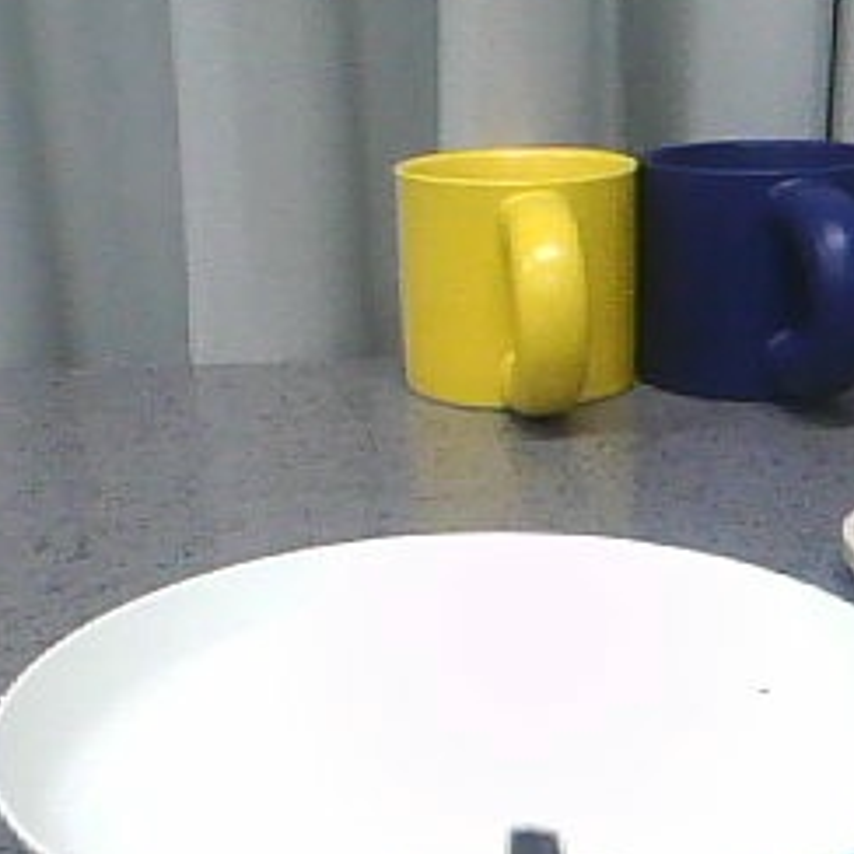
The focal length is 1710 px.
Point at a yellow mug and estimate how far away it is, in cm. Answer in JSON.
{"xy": [512, 236], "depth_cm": 57.2}
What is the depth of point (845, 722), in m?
0.353
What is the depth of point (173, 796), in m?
0.344
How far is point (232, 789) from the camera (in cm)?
34.6
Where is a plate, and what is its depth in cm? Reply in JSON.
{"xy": [288, 736], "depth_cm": 36.8}
